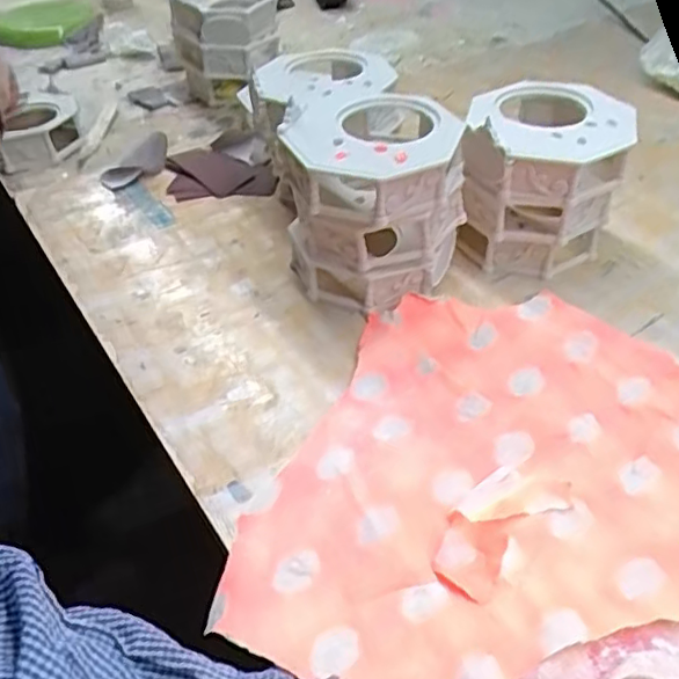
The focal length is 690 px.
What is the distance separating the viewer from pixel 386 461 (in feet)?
1.323

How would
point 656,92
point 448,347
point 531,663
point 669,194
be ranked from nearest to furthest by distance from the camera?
point 531,663 < point 448,347 < point 669,194 < point 656,92

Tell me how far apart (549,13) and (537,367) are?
2.399 feet

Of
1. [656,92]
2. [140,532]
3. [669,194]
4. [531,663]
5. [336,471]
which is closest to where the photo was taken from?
[531,663]

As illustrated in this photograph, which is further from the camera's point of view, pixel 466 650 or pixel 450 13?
pixel 450 13

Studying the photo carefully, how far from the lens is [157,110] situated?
77.9 cm

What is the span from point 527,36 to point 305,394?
0.711 meters

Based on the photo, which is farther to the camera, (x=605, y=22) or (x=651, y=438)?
(x=605, y=22)

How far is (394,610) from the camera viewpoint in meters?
0.342

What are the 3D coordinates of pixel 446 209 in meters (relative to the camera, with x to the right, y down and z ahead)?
(0.075, -0.091, 0.481)

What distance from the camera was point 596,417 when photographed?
42.5 cm

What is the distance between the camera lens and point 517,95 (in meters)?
0.527

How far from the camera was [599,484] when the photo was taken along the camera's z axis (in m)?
0.389

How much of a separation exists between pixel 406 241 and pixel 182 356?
0.180 metres

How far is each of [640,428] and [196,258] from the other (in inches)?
13.81

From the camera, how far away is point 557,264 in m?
0.538

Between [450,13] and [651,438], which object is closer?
[651,438]

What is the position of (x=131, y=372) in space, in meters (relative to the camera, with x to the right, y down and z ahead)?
(-0.142, 0.023, 0.472)

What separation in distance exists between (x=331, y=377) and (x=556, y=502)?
0.161 m

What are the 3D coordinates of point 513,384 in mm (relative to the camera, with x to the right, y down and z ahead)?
(113, 29, 447)

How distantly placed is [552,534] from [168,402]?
0.247 m

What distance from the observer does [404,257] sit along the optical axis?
19.08 inches

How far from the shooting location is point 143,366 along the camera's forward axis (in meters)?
0.473
